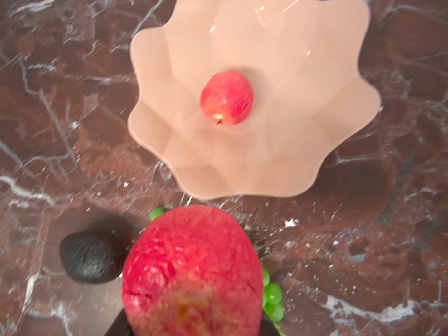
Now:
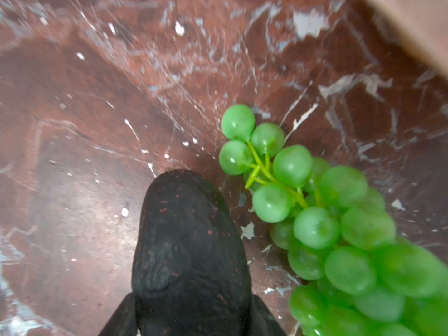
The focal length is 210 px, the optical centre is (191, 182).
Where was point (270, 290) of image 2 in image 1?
hidden
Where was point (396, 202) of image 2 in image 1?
[247, 226]
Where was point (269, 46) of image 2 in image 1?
[164, 178]
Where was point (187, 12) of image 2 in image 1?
[127, 176]
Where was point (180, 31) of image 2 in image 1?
[127, 185]
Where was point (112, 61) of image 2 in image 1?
[102, 207]
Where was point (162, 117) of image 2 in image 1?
[127, 223]
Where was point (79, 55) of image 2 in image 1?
[88, 209]
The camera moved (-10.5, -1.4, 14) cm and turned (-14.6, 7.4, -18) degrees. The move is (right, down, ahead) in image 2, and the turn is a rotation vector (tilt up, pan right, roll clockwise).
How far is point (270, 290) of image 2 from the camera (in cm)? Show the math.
Same point in image 1: hidden, so can't triangulate
Depth by eye ≈ 14.1 cm
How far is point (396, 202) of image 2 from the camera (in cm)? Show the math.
Same point in image 1: (247, 226)
Lens distortion: small
Without the rotation = (247, 226) rotated by (14.6, -7.4, 18) degrees = (211, 182)
Disparity in x = 211 − 396 = -185 px
Pixels from centre = 211 − 191 = 20 px
Depth = (focal length × move right − pixels from centre × move ahead) ÷ disparity = (210 × (-10.5) − 20 × 14) ÷ (-185) = (-2205 − 280) ÷ (-185) = -2485 ÷ (-185) = 13.4 cm
